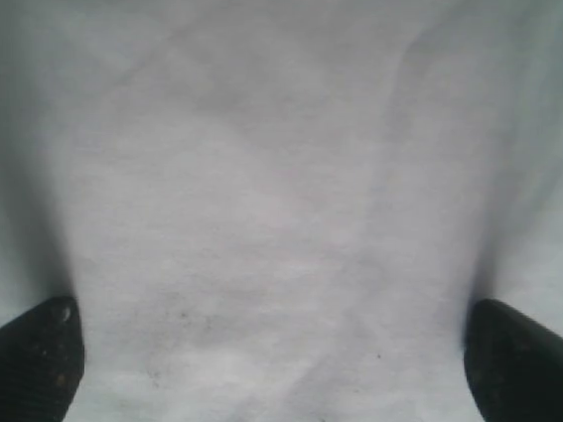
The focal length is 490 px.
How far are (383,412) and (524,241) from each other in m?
0.060

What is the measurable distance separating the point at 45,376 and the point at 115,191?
42 mm

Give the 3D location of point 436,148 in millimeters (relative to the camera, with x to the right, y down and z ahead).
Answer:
(36, -15, 115)

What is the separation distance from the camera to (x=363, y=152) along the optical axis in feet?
0.375

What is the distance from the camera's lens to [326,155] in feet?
0.374

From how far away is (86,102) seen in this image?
0.353 feet

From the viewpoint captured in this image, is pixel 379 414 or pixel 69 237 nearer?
pixel 69 237

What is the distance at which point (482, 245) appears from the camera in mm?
124

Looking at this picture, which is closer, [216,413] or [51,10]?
[51,10]

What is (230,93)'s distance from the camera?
10.8 centimetres

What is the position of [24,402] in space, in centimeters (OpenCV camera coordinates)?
(-4.9, 3.7, 9.5)

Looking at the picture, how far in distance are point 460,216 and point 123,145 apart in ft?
0.268

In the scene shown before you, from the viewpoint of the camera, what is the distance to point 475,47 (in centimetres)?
10.8

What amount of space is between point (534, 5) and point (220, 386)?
0.119 meters

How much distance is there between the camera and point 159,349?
129 mm

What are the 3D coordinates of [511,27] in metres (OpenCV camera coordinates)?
(0.050, -0.040, 0.107)

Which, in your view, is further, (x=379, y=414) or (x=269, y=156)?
(x=379, y=414)

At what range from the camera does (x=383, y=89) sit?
0.110 m

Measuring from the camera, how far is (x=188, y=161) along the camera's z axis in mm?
113

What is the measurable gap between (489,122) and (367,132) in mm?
28

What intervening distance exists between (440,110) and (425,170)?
0.046 feet
